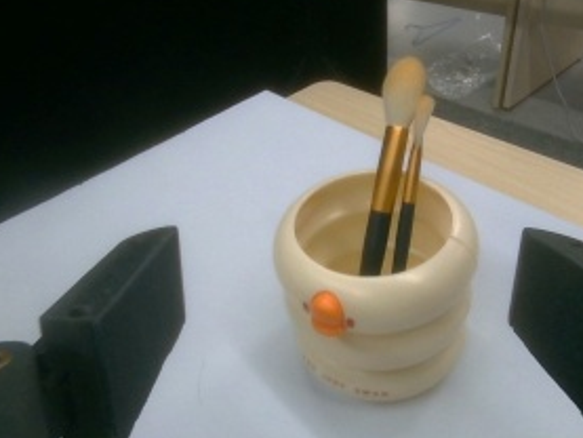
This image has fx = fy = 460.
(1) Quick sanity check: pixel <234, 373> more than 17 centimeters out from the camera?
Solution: yes
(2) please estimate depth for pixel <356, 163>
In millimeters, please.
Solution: 434
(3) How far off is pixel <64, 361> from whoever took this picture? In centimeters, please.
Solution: 6.6
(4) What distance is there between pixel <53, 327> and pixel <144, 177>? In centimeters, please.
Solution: 42.6
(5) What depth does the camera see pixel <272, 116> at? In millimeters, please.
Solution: 525
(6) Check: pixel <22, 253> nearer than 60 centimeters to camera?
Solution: yes
